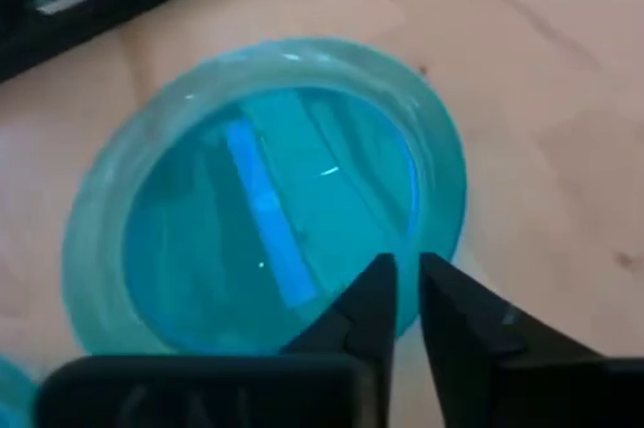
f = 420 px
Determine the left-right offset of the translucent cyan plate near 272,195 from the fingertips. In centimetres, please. Something like 4.7 centimetres left.
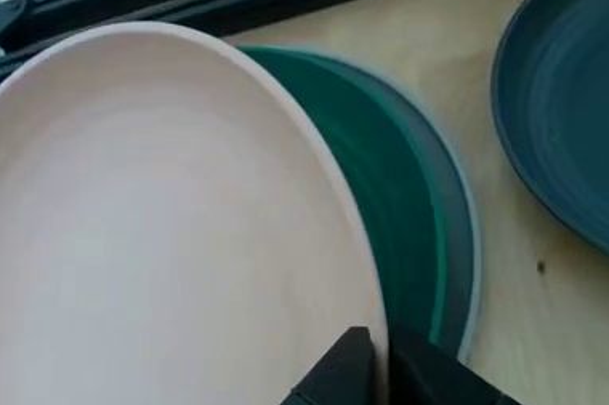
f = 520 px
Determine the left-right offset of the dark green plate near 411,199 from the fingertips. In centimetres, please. Something like 1.9 centimetres right.
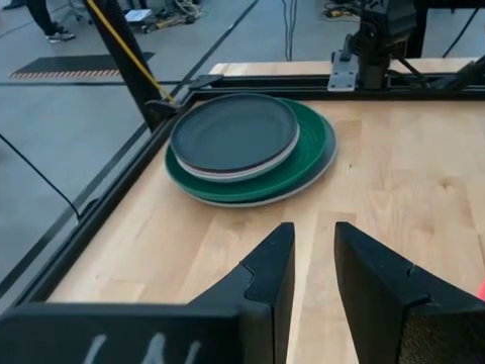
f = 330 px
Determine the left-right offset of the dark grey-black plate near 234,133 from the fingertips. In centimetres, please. Something like 9.0 centimetres left.
